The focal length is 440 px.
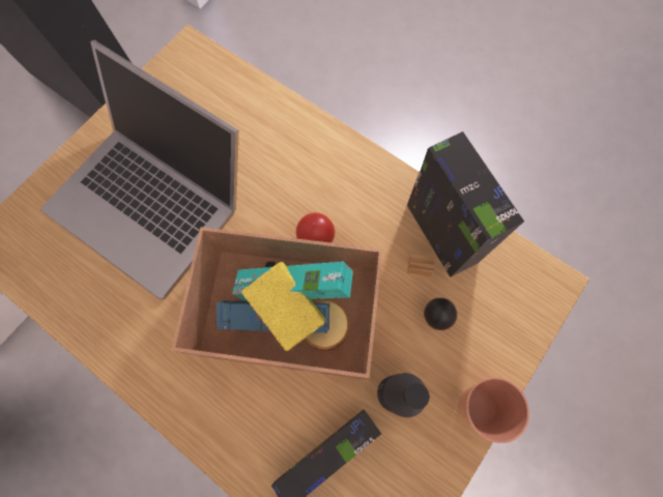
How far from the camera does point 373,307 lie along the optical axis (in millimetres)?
676

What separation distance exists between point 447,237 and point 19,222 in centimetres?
81.5

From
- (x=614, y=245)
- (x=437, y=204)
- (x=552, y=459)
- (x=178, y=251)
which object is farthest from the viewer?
(x=614, y=245)

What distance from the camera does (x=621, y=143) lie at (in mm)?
1601

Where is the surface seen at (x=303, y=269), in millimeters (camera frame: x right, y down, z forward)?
(-43, 32, 667)

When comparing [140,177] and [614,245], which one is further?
[614,245]

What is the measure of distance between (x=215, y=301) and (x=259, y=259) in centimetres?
11.0

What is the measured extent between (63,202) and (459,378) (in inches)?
32.02

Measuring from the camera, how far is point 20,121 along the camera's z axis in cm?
167.8

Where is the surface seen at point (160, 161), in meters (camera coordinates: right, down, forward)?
(-0.342, -0.175, 0.877)

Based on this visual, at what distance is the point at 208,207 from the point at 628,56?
1.776 m

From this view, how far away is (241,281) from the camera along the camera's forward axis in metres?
0.713

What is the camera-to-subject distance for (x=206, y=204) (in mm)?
850

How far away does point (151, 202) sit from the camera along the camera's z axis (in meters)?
0.853

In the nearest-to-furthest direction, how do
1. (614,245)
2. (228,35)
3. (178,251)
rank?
1. (178,251)
2. (614,245)
3. (228,35)

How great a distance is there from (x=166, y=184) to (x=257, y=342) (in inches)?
14.22

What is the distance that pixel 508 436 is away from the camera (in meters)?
0.647

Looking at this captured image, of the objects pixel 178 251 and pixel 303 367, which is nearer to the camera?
pixel 303 367

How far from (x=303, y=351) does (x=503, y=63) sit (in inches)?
58.84

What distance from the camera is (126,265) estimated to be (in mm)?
816

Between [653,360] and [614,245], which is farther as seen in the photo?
[614,245]

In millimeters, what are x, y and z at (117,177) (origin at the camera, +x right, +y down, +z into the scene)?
(-425, -141, 872)

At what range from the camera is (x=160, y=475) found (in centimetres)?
129.7
